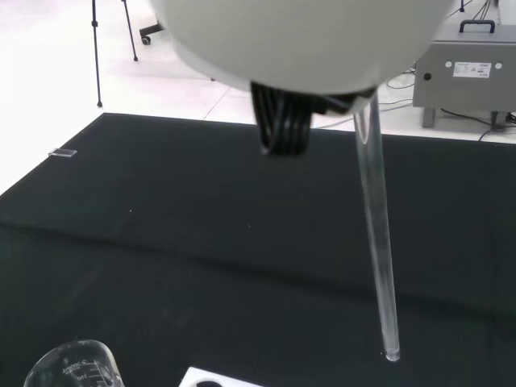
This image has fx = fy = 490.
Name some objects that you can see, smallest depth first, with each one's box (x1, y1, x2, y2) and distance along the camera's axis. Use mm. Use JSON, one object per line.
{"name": "glass beaker", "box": [24, 339, 124, 387], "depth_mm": 411}
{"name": "gray metal control box", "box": [414, 21, 516, 127], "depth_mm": 2028}

